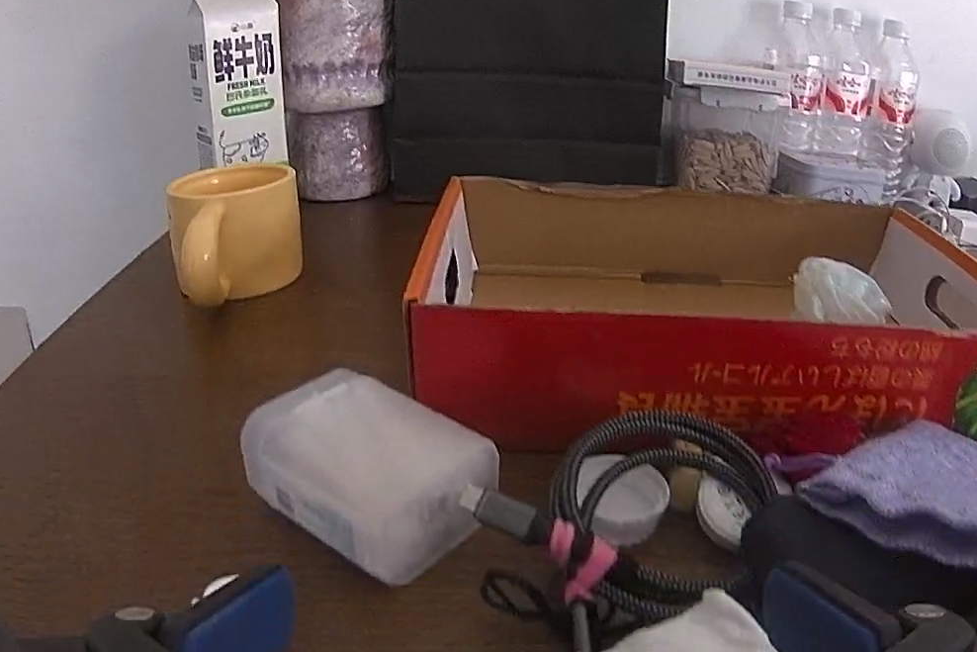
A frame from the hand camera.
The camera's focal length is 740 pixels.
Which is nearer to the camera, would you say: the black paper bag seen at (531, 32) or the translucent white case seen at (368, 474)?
the translucent white case
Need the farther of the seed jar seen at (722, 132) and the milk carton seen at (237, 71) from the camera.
the seed jar
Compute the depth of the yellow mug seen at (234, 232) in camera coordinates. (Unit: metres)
0.450 m
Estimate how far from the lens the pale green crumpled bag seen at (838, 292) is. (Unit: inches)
14.6 in
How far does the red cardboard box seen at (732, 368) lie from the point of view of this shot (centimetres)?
30.4 cm
